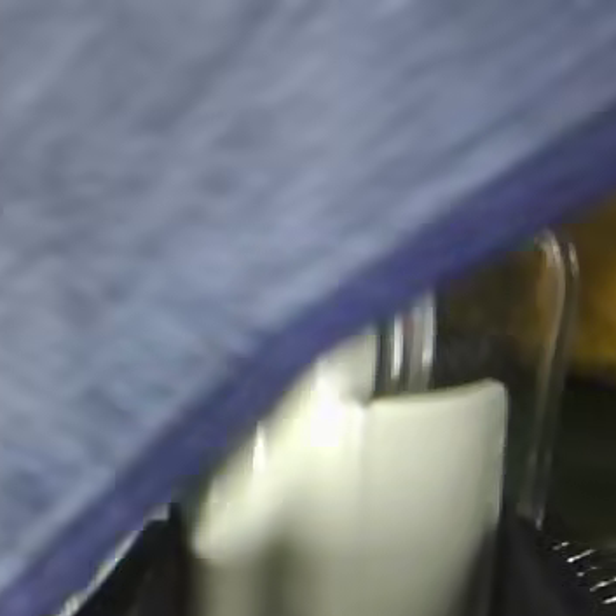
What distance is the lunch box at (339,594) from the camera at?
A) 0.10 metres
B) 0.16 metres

A) 0.10 metres

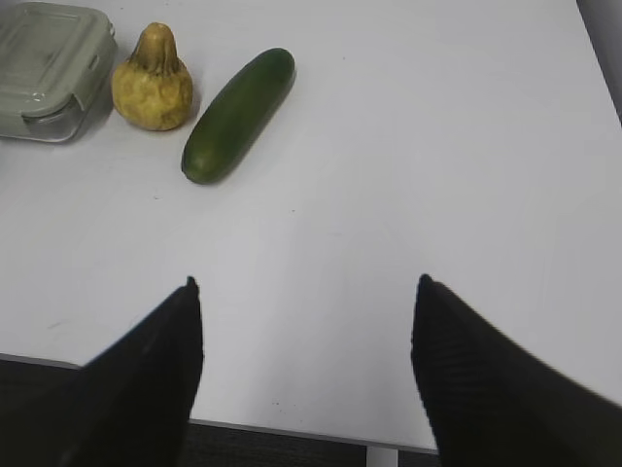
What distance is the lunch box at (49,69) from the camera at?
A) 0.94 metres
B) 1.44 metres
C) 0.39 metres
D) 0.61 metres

C) 0.39 metres

